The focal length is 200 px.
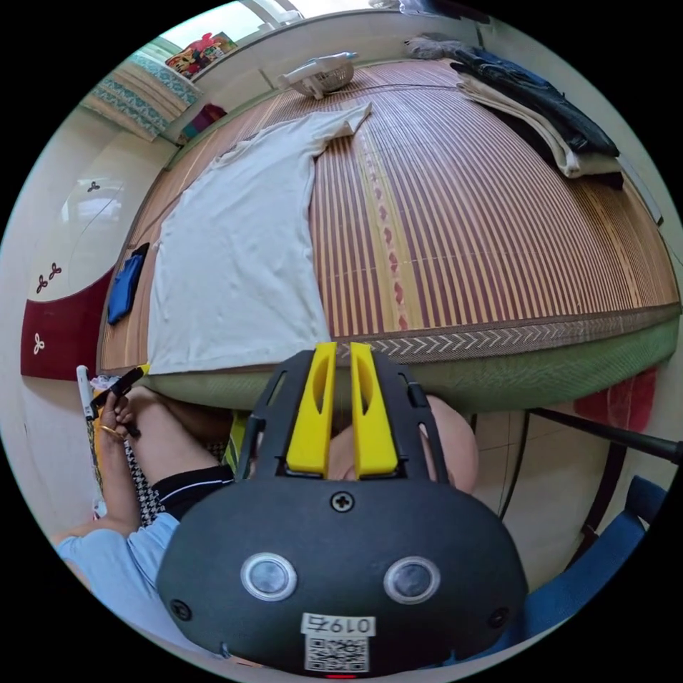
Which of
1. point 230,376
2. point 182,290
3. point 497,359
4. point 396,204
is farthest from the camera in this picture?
point 182,290

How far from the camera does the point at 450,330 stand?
0.207m

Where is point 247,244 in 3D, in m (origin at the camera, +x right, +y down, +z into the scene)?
(-0.182, -0.188, 0.340)

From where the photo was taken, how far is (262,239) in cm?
32.7

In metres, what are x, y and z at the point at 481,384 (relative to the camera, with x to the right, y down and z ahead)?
(0.176, 0.053, 0.210)

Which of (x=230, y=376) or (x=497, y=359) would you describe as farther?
(x=230, y=376)

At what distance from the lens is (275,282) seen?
0.301 metres

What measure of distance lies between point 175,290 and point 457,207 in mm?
655

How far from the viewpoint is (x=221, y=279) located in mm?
357

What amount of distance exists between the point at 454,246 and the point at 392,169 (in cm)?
18.4

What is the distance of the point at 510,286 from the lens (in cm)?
18.3

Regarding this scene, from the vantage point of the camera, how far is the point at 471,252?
0.204 metres

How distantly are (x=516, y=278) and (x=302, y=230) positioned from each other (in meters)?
0.312

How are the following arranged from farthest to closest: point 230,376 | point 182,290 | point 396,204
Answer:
1. point 182,290
2. point 230,376
3. point 396,204

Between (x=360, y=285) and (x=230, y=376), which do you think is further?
(x=230, y=376)

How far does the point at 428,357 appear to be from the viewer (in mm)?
213

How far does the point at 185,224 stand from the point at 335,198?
55.6cm

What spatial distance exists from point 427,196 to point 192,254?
0.558m

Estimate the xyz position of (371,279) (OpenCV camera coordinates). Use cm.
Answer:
(3.9, -8.1, 25.1)

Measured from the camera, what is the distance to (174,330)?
41.0 centimetres

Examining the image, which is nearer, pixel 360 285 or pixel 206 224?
pixel 360 285

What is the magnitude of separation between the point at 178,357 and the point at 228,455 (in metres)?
0.305

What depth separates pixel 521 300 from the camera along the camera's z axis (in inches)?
6.98
